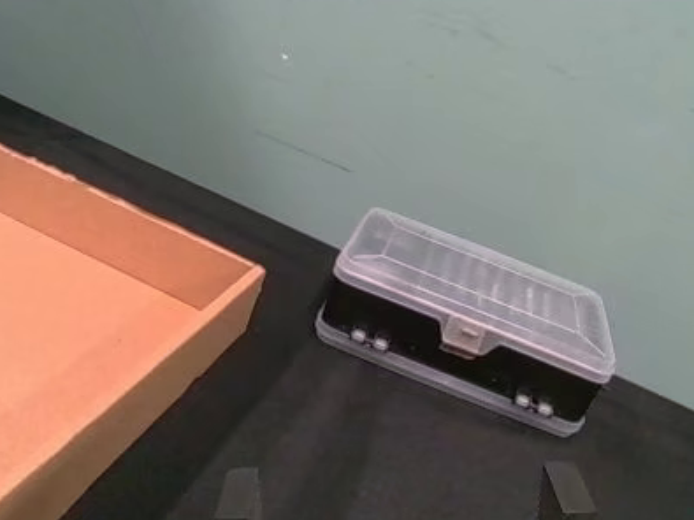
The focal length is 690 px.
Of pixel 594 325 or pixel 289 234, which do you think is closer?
pixel 594 325

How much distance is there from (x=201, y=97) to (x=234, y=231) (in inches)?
14.52

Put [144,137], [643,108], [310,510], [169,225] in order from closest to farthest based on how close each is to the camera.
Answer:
[310,510] → [169,225] → [643,108] → [144,137]

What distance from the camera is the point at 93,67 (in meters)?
0.810

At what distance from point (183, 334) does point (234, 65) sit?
20.73 inches

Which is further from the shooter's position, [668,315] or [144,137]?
[144,137]

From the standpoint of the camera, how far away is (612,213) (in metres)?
0.675

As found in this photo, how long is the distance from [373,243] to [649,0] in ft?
1.259

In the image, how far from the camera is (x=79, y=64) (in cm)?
81.6

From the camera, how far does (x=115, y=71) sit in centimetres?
80.2

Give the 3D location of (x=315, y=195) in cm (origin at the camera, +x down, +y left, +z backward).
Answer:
(-7.2, 3.5, -77.7)

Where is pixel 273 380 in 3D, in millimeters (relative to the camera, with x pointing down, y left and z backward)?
(60, 37, -344)

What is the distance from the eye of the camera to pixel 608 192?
66.9cm

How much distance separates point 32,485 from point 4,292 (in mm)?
155

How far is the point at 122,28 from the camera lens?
778mm

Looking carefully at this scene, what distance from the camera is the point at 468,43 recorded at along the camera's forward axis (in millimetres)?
661

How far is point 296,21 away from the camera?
70.9 cm
